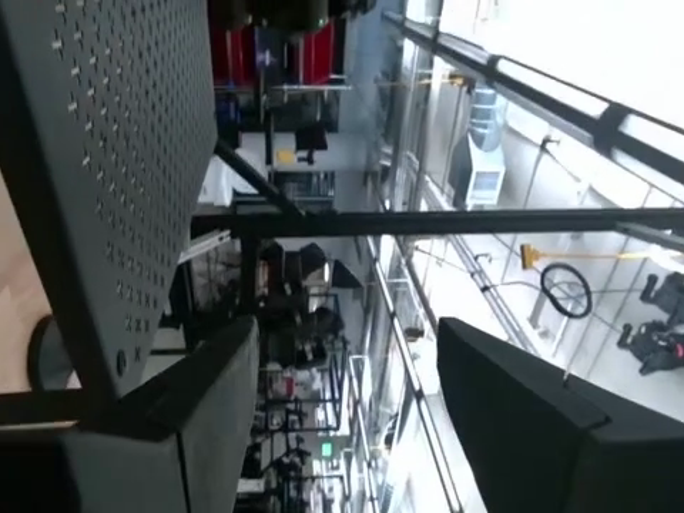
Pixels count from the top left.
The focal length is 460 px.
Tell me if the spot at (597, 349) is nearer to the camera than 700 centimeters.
yep
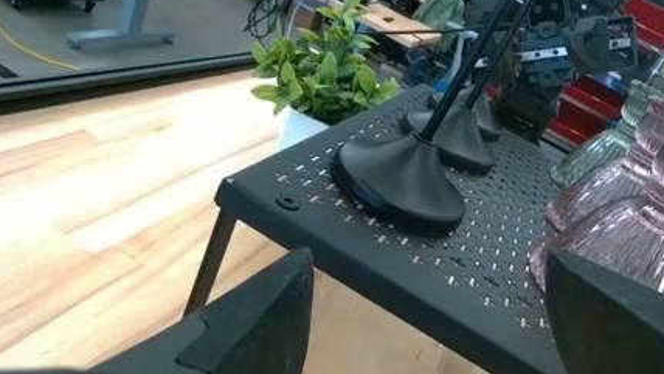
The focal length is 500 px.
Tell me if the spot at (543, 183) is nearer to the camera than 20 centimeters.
nope
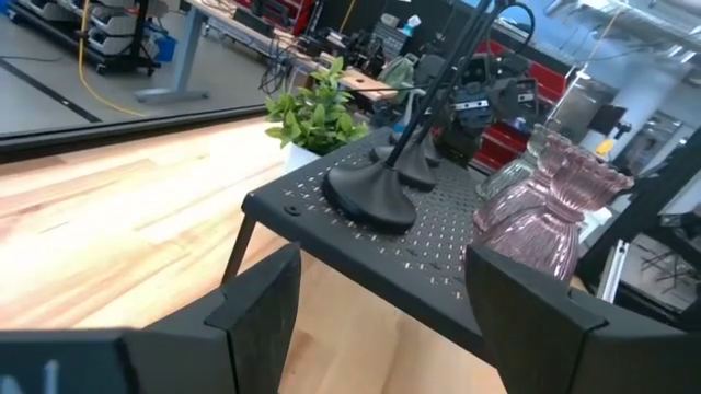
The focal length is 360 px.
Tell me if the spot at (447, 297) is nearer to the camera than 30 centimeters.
yep
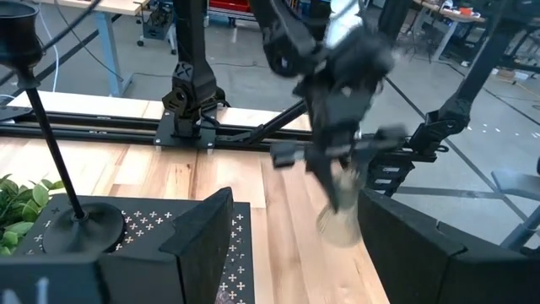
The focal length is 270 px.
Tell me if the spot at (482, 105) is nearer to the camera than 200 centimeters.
nope
